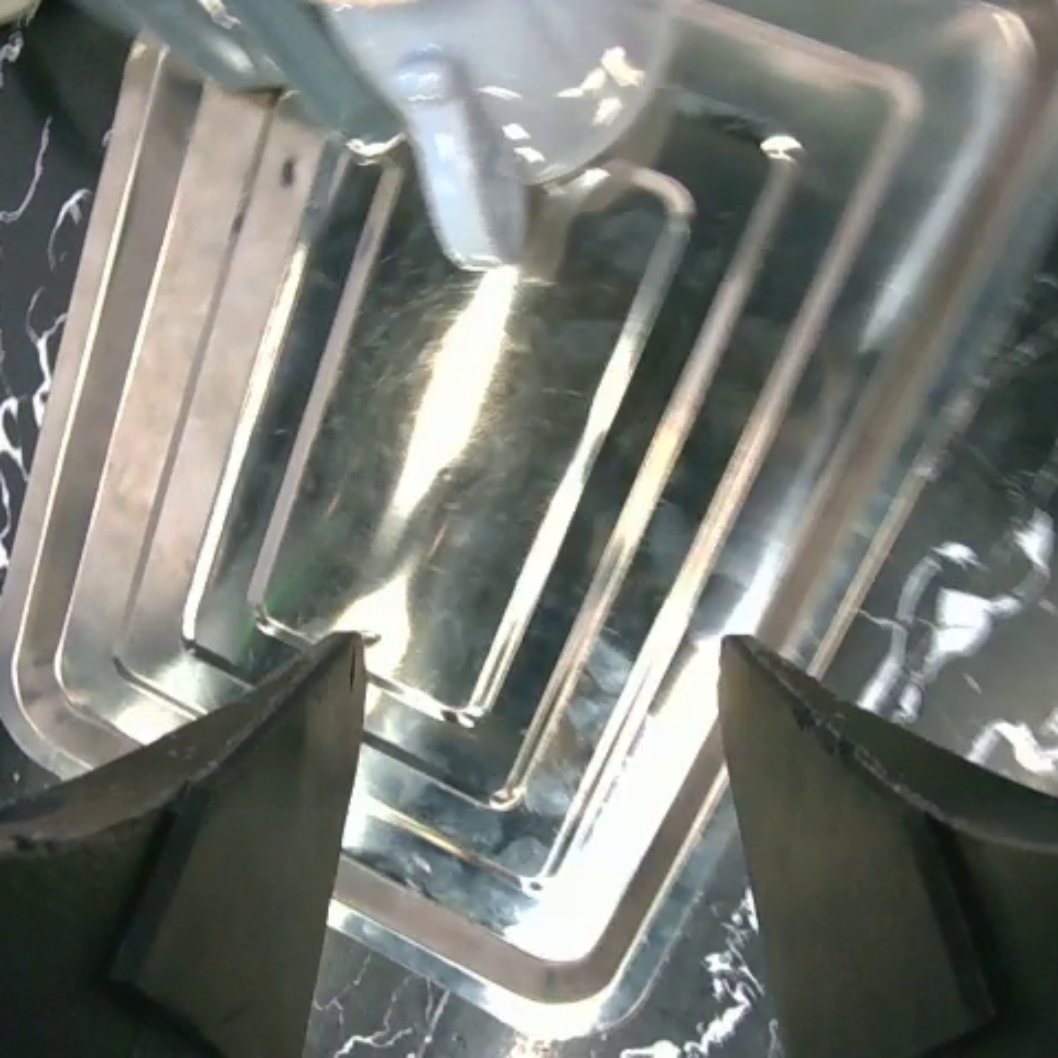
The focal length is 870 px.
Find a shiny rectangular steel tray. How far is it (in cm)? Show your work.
Location: (624, 450)
Edge pixels: (111, 142), (883, 545)
Size in the image = √((883 − 111)² + (545 − 142)²) = 871 px
Real size ≈ 26.4 cm
Depth = focal length × real size / size in the image = 870 × 26.4 / 871 = 26.4 cm
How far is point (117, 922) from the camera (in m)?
0.065
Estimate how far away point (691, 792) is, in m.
0.269
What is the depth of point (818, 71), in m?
0.225
